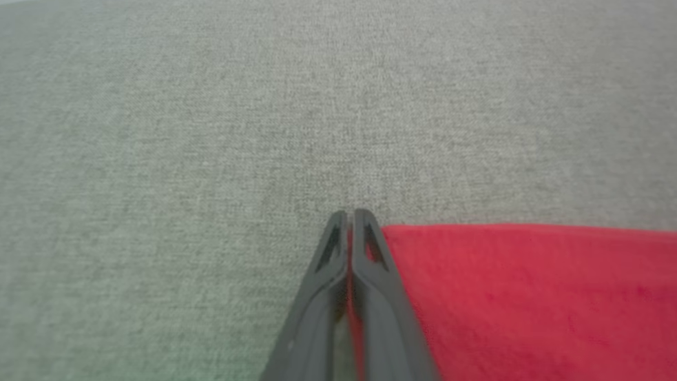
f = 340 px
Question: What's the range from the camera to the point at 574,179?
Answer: Around 10.3 cm

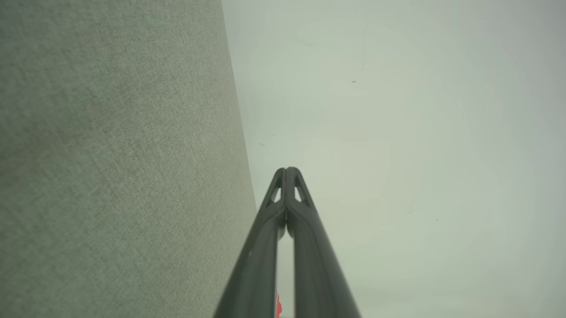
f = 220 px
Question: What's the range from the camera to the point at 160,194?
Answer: Around 19.3 cm

